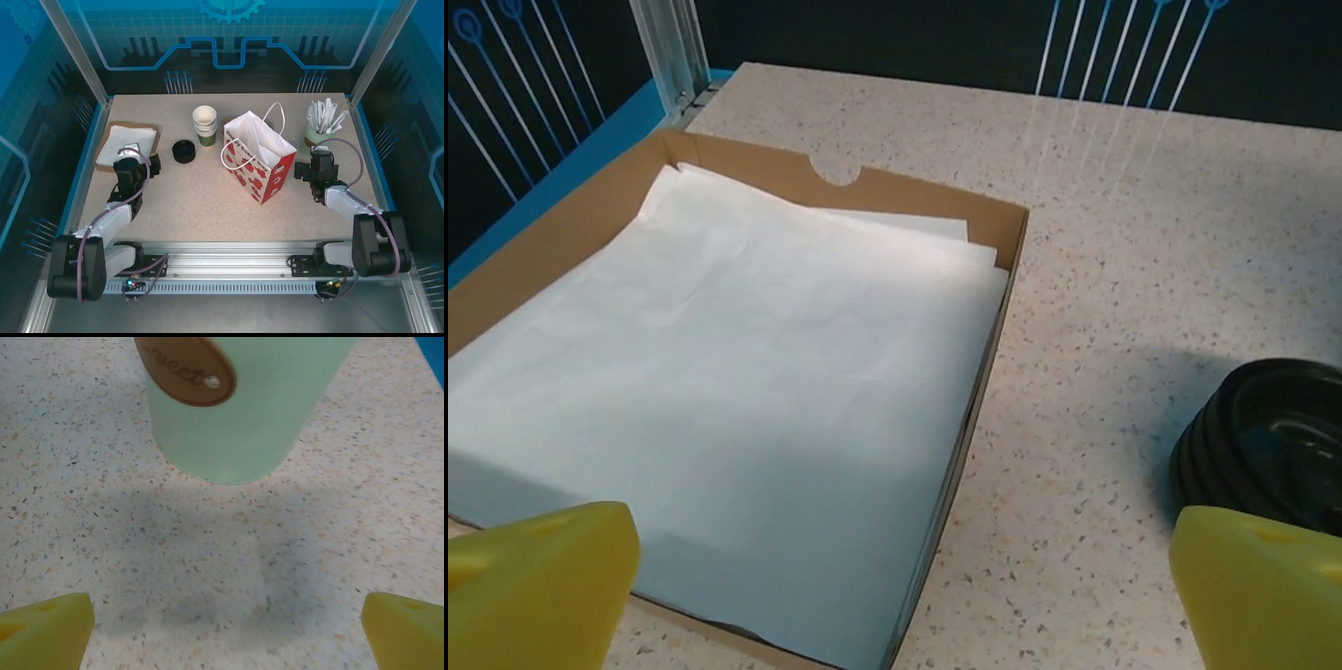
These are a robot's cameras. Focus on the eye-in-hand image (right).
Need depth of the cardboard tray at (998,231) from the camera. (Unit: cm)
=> ~28 cm.
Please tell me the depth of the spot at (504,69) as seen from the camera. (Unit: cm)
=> ~34 cm.
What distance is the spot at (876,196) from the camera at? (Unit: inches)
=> ~11 in.
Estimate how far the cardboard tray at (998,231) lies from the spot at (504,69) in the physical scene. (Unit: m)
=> ~0.33 m.
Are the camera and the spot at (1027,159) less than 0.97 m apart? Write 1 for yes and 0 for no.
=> 1
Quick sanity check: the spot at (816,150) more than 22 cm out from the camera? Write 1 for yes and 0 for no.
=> 1
